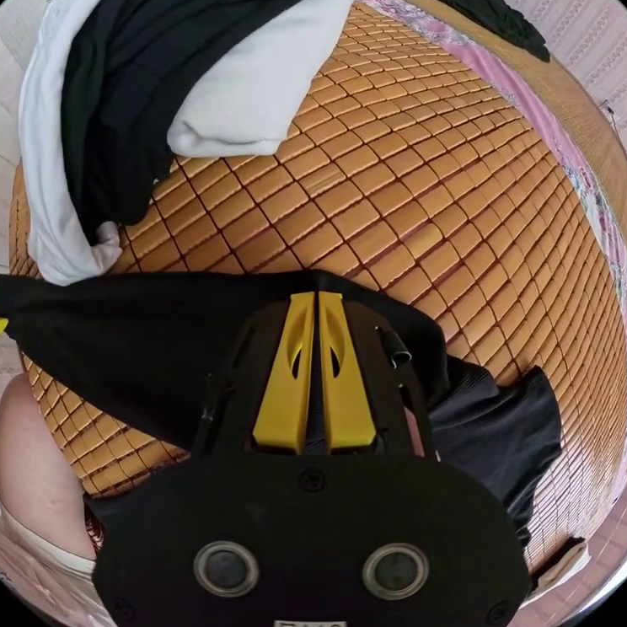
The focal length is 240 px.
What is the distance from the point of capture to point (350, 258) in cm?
18.5

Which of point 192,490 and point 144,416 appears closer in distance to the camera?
point 192,490

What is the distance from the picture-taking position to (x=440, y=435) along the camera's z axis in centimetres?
18.0

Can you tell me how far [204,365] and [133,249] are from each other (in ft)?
0.431

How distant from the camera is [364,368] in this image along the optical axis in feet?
0.255

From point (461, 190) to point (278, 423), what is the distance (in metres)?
0.253

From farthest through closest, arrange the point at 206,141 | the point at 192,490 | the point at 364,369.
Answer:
the point at 206,141
the point at 364,369
the point at 192,490

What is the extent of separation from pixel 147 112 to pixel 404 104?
10.22 inches

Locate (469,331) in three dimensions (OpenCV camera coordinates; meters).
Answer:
(0.142, 0.019, 0.187)

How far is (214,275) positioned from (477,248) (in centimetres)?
24.0

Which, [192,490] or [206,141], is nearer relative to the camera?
[192,490]

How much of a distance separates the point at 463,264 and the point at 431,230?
0.140 feet

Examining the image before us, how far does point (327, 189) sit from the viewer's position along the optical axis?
18.6cm

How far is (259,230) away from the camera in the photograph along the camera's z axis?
18.4 cm

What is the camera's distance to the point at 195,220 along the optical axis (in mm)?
183

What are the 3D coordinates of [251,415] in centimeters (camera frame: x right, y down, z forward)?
(-1.8, 3.0, 6.5)

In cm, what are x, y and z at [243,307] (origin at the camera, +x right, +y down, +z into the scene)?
(-5.6, -0.5, 18.1)

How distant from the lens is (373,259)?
0.608 ft

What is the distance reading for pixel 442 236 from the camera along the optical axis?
0.616 feet

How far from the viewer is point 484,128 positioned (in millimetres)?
190

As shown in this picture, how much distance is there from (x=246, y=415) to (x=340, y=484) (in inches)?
1.30

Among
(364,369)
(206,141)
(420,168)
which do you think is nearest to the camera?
(364,369)

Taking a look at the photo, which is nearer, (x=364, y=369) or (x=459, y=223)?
(x=364, y=369)
